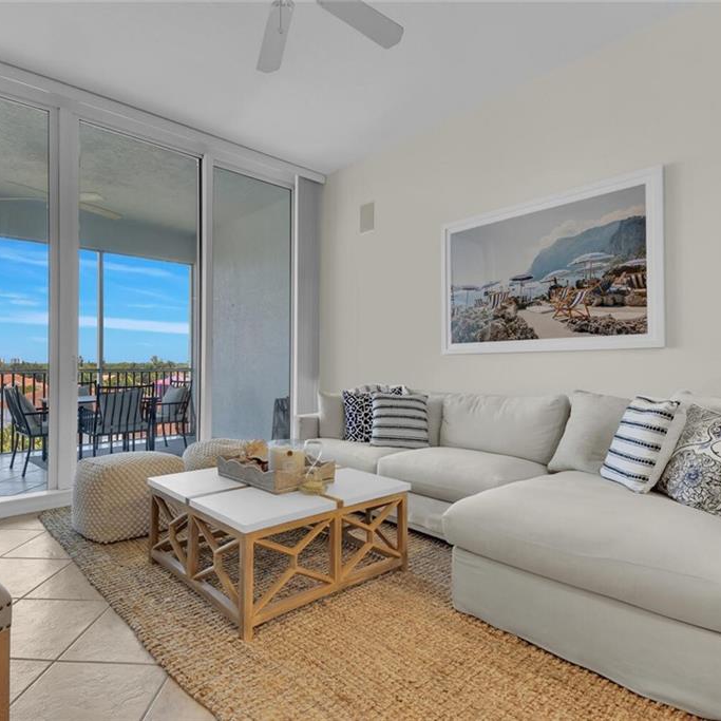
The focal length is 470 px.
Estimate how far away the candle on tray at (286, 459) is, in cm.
209.8
